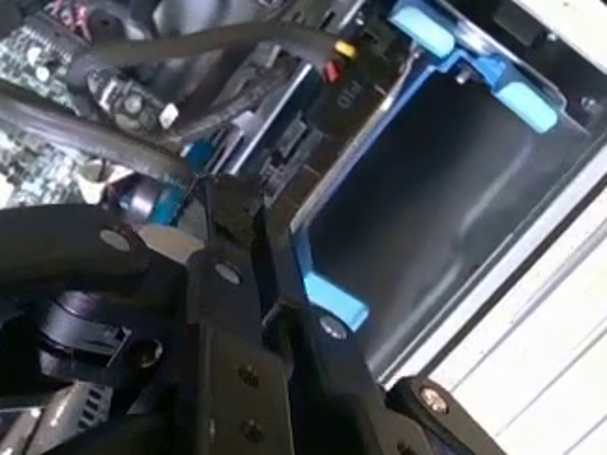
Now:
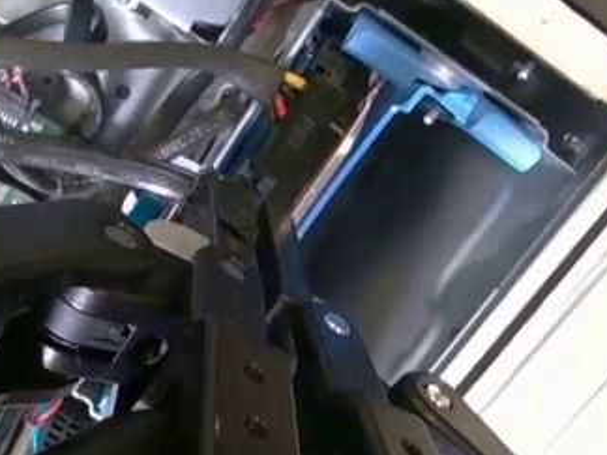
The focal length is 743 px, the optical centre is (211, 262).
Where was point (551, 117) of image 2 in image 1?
[570, 83]
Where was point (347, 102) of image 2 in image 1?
[390, 68]
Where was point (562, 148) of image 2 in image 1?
[579, 111]
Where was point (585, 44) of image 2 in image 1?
[601, 23]
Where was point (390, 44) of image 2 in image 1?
[431, 18]
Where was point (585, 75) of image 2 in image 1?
[599, 52]
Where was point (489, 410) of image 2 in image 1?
[504, 344]
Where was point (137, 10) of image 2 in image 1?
out of view
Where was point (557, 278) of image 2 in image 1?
[564, 225]
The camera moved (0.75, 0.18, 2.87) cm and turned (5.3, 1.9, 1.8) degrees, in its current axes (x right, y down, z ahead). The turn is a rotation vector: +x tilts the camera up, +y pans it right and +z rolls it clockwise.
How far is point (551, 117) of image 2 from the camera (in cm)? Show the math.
Match in image 1: (570, 83)
Lens distortion: small
With the camera's turn undone = (570, 83) rotated by (-5.3, -1.9, -1.8) degrees = (529, 146)
Shift in y = 146 - 117 = 29 px
Pixels from centre = 146 - 262 = -116 px
Depth = (focal length × move down - pixels from centre × move ahead) / shift = (743 × 0.18 - (-116) × 2.87) / 29 = (133.74 - (-332.92)) / 29 = 466.66 / 29 = 16.1 cm
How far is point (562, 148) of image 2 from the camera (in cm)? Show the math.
Match in image 1: (579, 111)
Lens distortion: small
With the camera's turn undone = (579, 111) rotated by (-5.3, -1.9, -1.8) degrees = (540, 173)
Shift in y = 173 - 148 = 25 px
Pixels from centre = 173 - 262 = -89 px
Depth = (focal length × move down - pixels from centre × move ahead) / shift = (743 × 0.18 - (-89) × 2.87) / 25 = (133.74 - (-255.43)) / 25 = 389.17 / 25 = 15.6 cm
